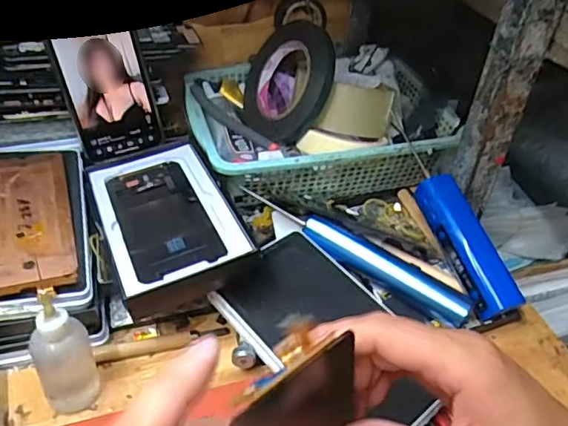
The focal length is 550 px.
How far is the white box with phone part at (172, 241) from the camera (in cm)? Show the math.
Edge pixels: (151, 151), (196, 299)
Physical size ≈ 12.6 cm
Size in the image = √((196 - 151)² + (299 - 151)²) = 155 px
Depth = focal length · physical size / size in the image = 550 · 12.6 / 155 = 44.7 cm
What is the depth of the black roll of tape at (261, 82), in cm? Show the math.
Edge pixels: (317, 25), (262, 135)
Physical size ≈ 12.9 cm
Size in the image = √((317 - 262)² + (135 - 25)²) = 123 px
Depth = focal length · physical size / size in the image = 550 · 12.9 / 123 = 57.7 cm
